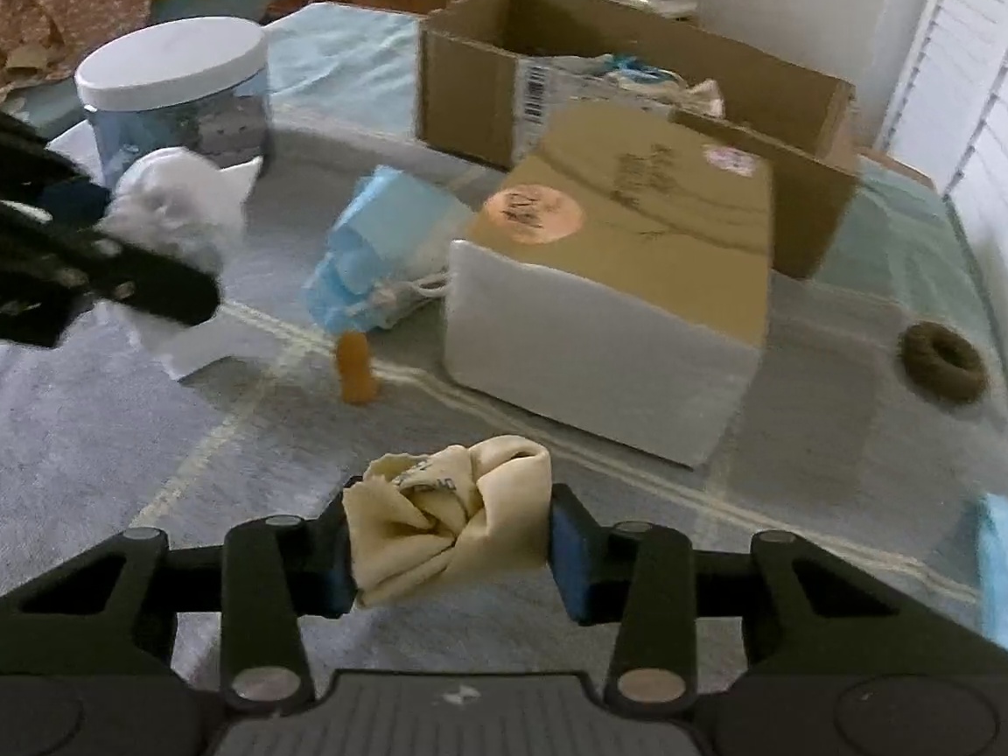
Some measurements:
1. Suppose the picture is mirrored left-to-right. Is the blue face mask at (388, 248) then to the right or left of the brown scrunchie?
Right
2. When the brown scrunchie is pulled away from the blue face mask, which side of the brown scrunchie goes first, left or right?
Right
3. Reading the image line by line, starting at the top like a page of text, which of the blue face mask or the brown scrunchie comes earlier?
The blue face mask
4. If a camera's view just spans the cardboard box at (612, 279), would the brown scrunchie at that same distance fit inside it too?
Yes
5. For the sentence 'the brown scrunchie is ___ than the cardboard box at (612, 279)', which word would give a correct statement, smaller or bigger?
Smaller
